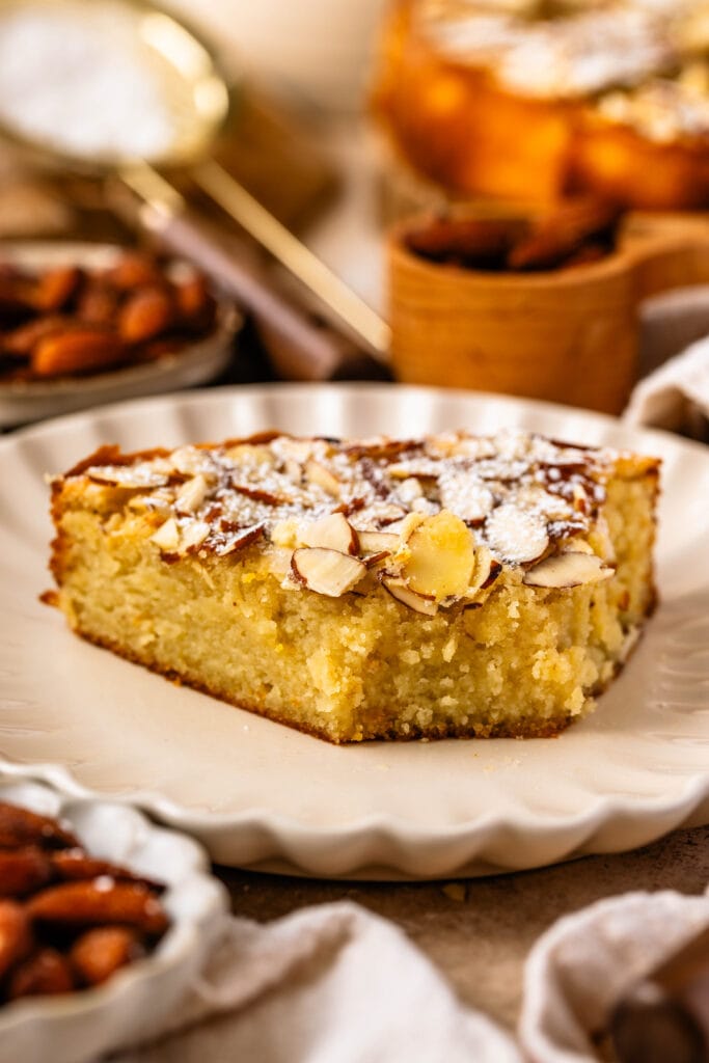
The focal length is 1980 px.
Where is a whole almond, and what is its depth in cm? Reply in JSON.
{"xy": [99, 904], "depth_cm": 27.4}
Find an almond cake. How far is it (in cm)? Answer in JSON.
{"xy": [366, 575], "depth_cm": 34.1}
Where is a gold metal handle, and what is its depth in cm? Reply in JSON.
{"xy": [295, 255], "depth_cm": 59.8}
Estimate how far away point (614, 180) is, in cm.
56.3
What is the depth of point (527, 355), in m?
0.481
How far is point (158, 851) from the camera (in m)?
0.290
